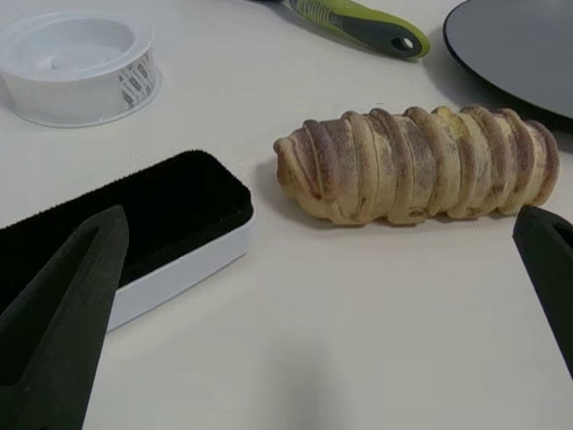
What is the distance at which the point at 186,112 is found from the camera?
351 millimetres

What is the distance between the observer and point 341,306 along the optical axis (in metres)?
0.231

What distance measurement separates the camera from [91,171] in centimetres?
30.1

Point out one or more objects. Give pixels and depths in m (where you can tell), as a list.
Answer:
- brush (301,0): 0.436 m
- striped bread roll (418,163): 0.250 m
- black-topped white block (170,209): 0.228 m
- round white container (75,67)

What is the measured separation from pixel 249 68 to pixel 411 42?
0.126 m

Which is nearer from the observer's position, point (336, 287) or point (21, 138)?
point (336, 287)

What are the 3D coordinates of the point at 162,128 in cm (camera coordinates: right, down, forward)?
(-8.0, -5.5, 33.6)

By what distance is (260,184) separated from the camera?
0.967ft

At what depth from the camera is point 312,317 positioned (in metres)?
0.227

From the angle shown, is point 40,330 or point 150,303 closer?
point 40,330

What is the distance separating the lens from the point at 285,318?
22.6 centimetres

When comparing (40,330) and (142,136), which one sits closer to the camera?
(40,330)

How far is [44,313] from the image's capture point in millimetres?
88

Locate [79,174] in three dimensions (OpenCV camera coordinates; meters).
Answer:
(-0.120, -0.023, 0.298)

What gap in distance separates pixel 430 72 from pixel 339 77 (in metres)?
0.072

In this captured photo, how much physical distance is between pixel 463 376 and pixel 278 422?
0.078 meters

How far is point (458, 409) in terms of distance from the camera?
0.640ft

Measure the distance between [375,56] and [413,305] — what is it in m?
0.246
